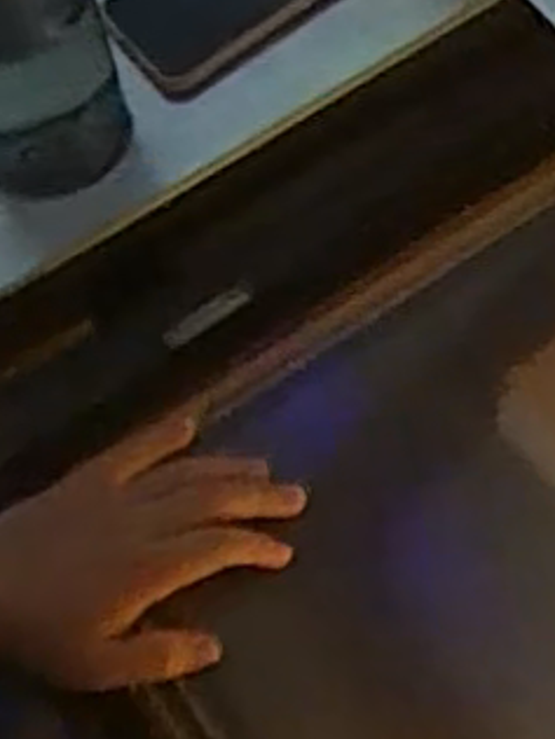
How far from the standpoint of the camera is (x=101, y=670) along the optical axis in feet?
2.12

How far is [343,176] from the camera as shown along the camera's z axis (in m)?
0.75

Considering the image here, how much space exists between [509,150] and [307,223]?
116mm

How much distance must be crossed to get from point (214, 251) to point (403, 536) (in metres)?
0.33

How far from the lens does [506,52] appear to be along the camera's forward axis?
0.75 metres

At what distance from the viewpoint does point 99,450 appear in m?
0.73

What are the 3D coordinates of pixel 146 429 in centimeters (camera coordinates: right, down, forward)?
(-6.7, 3.0, 72.8)

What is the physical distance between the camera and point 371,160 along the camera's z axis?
75.4 centimetres

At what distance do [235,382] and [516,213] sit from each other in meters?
0.18

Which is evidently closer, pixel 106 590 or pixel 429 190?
pixel 106 590

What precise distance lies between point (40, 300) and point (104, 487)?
11.4cm

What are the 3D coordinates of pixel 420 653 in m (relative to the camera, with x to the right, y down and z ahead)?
(0.098, 0.194, 0.973)

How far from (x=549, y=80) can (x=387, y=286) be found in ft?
0.47

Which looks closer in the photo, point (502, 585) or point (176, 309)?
point (176, 309)

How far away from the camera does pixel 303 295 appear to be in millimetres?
753

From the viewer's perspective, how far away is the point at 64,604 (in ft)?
2.11

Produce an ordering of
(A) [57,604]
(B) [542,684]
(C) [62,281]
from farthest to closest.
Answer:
(B) [542,684] > (C) [62,281] > (A) [57,604]

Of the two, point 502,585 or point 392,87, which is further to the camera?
point 502,585

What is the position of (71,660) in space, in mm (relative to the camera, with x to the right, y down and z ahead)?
(-91, 129, 636)

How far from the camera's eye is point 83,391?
29.22 inches

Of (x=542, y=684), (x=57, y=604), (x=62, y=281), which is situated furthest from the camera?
(x=542, y=684)

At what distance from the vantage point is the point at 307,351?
0.77 meters

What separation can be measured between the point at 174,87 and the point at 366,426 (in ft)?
1.11
